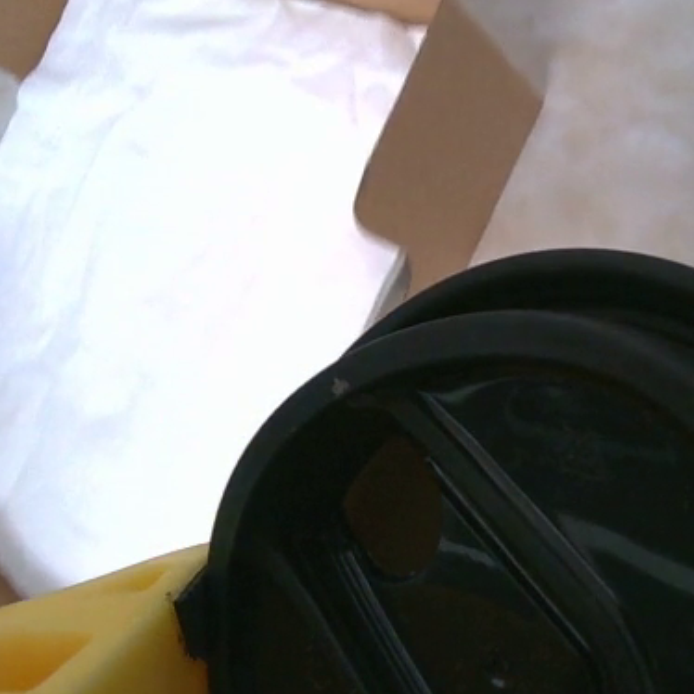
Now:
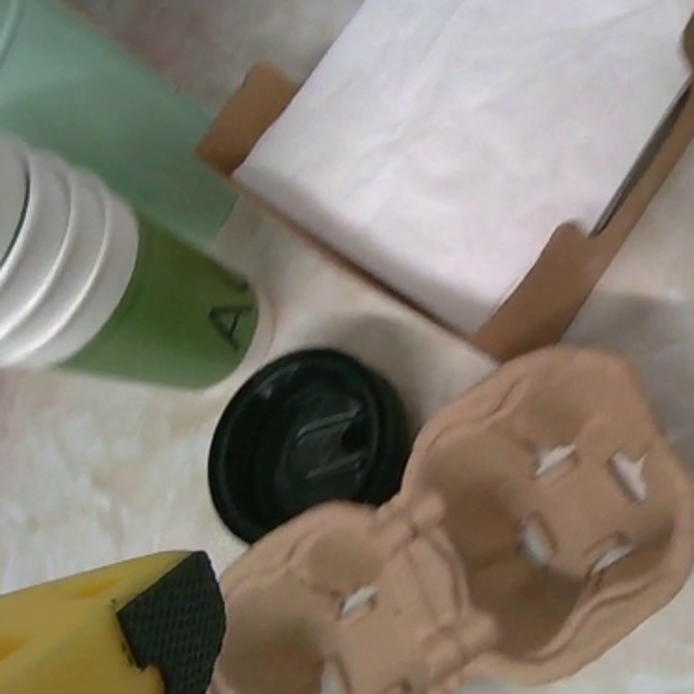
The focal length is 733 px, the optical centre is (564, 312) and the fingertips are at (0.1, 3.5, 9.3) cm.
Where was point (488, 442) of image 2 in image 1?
out of view
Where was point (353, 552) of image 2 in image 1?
out of view
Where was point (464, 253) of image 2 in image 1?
[115, 541]
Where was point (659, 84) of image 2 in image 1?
[359, 265]
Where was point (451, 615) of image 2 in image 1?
out of view
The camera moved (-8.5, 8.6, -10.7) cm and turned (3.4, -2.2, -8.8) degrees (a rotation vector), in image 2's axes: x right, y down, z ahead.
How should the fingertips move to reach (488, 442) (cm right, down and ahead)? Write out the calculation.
Match in image 1: out of view, so can't triangulate
Depth by eye ≈ 28.4 cm
Right of the camera = (x − centre x) × depth / focal length = (488 − 564) × 28.4 / 733 = -2.9 cm
Down from the camera = (y − centre y) × depth / focal length = (442 − 312) × 28.4 / 733 = 5.0 cm
From the fingertips = (right, down, depth) − fingertips = (-2.9, 5.0, 28.4) − (0.1, 3.5, 9.3) = (-3.0, 1.5, 19.1) cm
If I closed now, would that point be between the fingertips? no
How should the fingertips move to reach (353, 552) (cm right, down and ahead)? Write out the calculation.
Match in image 1: out of view, so can't triangulate
Depth by eye ≈ 28.8 cm
Right of the camera = (x − centre x) × depth / focal length = (353 − 564) × 28.8 / 733 = -8.3 cm
Down from the camera = (y − centre y) × depth / focal length = (552 − 312) × 28.8 / 733 = 9.4 cm
From the fingertips = (right, down, depth) − fingertips = (-8.3, 9.4, 28.8) − (0.1, 3.5, 9.3) = (-8.4, 5.9, 19.5) cm
If I closed now, would that point be between the fingertips? no
